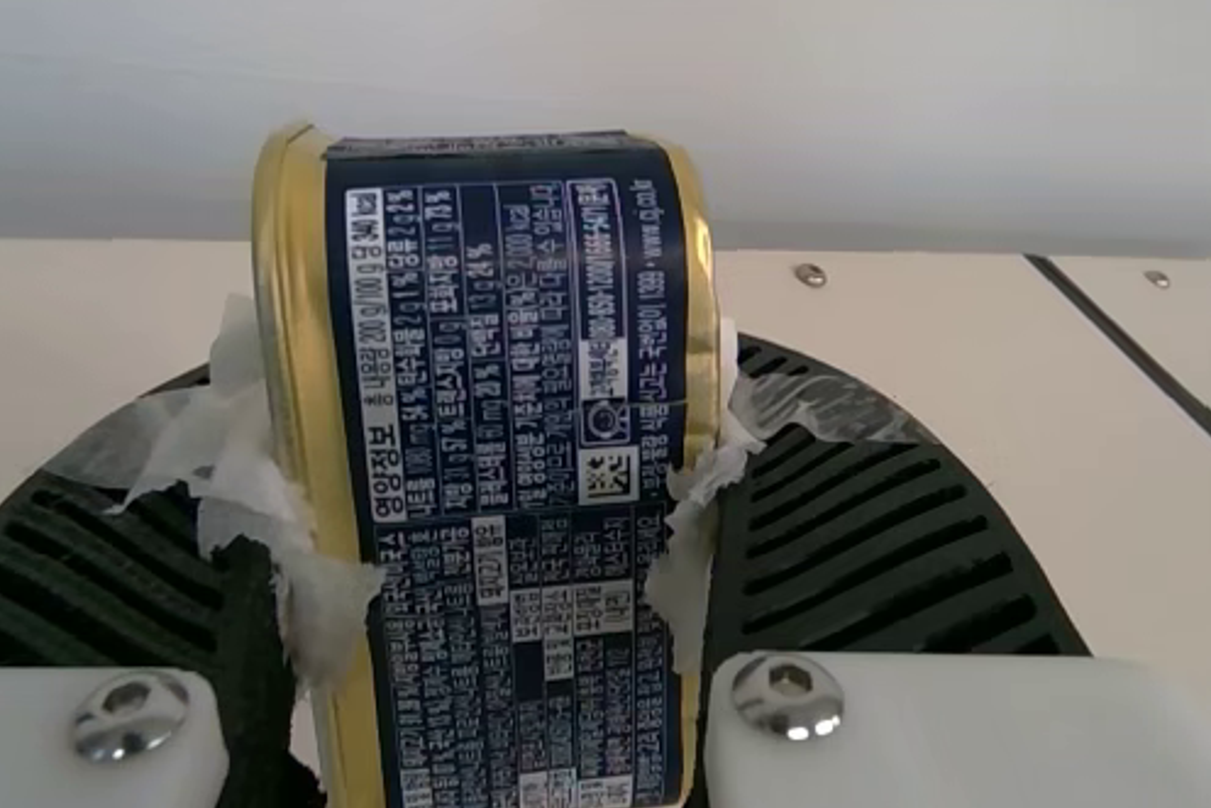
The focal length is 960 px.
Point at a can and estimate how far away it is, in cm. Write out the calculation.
Position in the image: (535, 508)
Endpoints: (309, 499), (691, 463)
Apparent size = sqrt((691 - 309)**2 + (499 - 463)**2) = 384 px
Real size ~ 4.1 cm
Depth = focal length * real size / apparent size = 960 * 4.1 / 384 = 10.2 cm
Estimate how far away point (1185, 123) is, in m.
0.526
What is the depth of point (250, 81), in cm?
32.6
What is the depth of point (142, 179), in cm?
33.5
